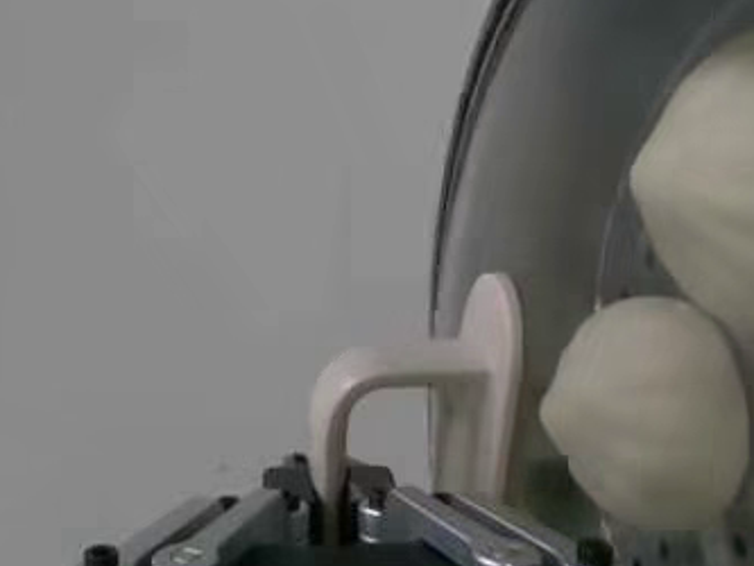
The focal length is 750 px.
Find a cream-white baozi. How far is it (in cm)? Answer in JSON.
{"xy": [644, 406], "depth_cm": 22.8}
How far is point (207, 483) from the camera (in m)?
0.495
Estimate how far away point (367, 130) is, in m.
0.468
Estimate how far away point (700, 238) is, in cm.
17.8
